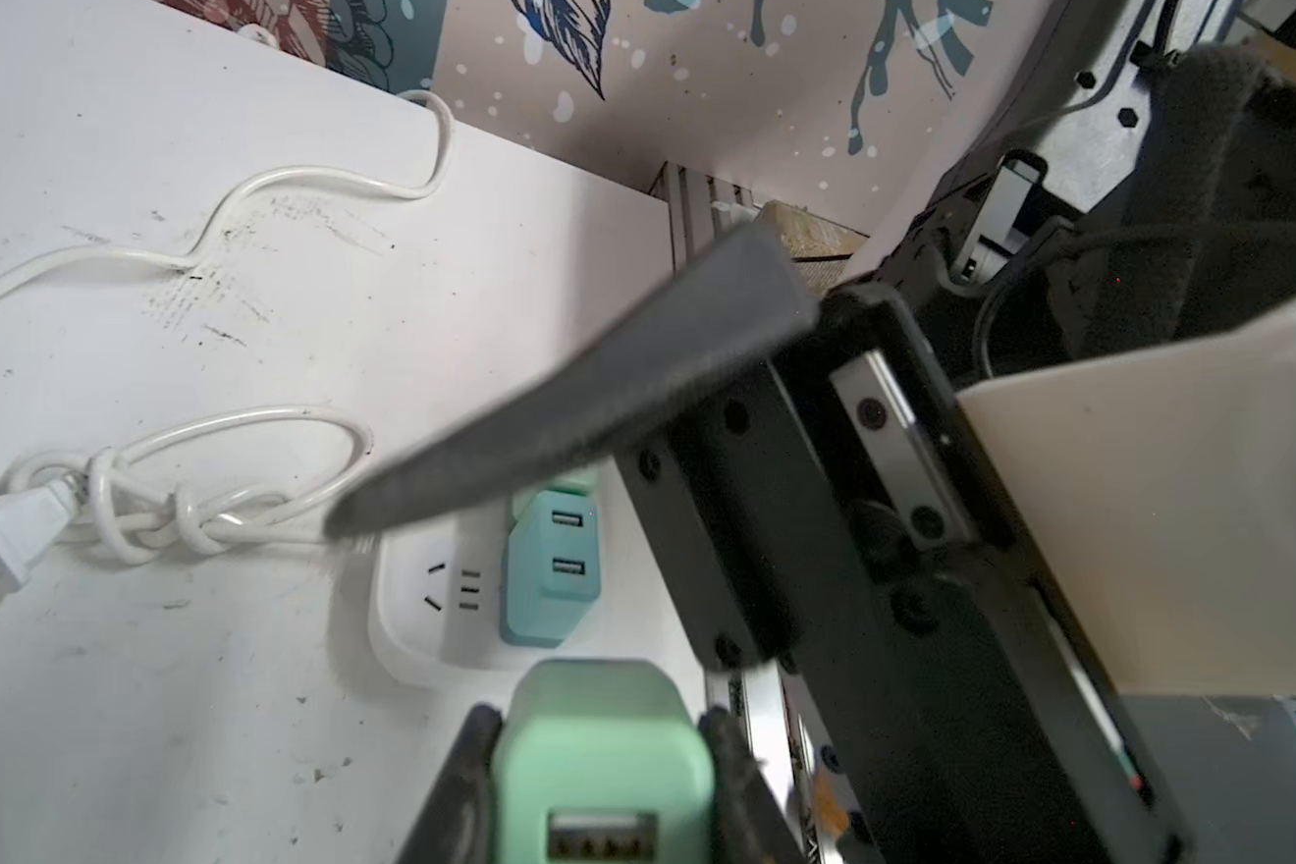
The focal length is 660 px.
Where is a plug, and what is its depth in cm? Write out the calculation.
Pixel: (3, 533)
Edges: (5, 494), (34, 565)
Apparent size = √((34 - 5)² + (565 - 494)²) = 77 px
True size ≈ 2.5 cm
Depth = focal length × true size / apparent size = 660 × 2.5 / 77 = 21.4 cm
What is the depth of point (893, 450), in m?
0.113
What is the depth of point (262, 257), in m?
0.367
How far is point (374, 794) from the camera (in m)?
0.239
